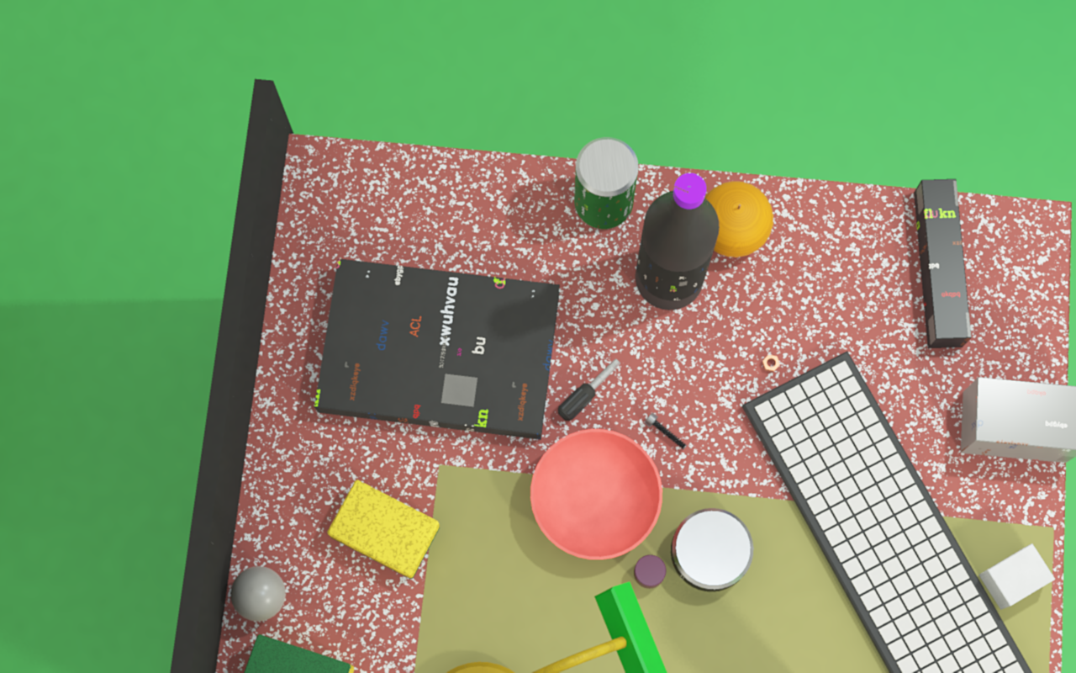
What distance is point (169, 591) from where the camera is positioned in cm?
262.9

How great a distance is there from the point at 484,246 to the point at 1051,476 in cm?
66.3

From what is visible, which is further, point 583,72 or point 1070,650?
point 583,72

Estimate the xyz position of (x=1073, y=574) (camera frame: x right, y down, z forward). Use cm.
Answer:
(78.4, 34.8, 262.7)

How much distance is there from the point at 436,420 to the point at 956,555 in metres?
0.567

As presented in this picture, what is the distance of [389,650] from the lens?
6.185 ft

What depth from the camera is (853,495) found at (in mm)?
1908

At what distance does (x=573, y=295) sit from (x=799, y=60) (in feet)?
3.299

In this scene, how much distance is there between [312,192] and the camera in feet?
6.595

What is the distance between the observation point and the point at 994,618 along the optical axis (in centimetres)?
187.5

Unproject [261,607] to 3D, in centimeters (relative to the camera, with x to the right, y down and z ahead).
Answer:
(-28.5, 27.9, 184.7)

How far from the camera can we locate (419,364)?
75.99 inches

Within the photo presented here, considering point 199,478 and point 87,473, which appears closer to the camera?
point 199,478

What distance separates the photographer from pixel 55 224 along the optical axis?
2.768m

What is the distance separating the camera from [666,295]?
191.9 centimetres

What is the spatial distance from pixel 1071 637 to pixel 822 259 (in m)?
0.929

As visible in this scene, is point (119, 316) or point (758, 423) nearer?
point (758, 423)
